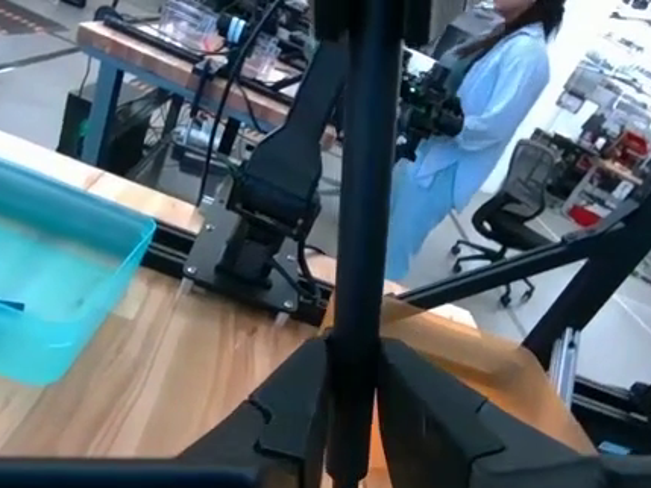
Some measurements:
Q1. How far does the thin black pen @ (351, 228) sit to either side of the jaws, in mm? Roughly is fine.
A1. 3 mm to the left

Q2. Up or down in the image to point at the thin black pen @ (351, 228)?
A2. up

